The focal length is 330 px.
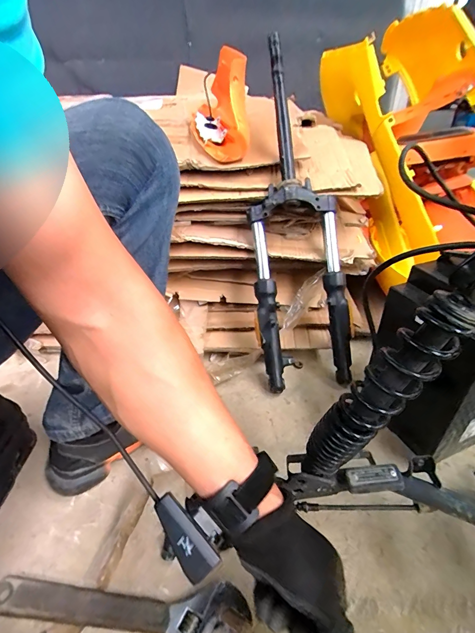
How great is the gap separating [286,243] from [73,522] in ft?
1.936

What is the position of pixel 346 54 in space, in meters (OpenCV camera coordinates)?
(0.267, -0.643, 0.813)

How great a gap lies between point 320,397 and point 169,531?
0.413 meters

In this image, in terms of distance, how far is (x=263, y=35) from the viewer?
115.9 cm

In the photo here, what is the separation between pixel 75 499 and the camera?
0.476 m

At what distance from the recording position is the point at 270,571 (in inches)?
10.14

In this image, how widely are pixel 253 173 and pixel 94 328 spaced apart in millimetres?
528

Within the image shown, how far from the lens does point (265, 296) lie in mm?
640

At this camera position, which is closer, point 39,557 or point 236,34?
point 39,557

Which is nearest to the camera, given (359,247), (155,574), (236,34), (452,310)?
(452,310)

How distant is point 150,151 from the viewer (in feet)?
1.074

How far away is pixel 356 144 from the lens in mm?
759

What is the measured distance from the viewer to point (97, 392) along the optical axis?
26.1 centimetres

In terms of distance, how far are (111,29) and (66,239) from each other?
1616 millimetres

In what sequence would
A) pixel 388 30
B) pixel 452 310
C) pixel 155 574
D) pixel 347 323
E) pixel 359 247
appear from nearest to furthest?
pixel 452 310 < pixel 155 574 < pixel 347 323 < pixel 359 247 < pixel 388 30

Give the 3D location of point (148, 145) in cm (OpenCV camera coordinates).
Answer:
(-8.7, -16.7, 32.4)

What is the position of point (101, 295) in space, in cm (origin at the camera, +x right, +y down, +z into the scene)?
(-10.0, -1.5, 24.5)

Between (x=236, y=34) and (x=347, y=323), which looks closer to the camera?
(x=347, y=323)

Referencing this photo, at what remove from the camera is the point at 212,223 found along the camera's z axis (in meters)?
0.698

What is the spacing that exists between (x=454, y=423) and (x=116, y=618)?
47.7cm

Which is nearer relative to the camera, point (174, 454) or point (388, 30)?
point (174, 454)

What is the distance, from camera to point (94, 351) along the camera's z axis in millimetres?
248

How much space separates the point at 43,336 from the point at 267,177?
591 mm
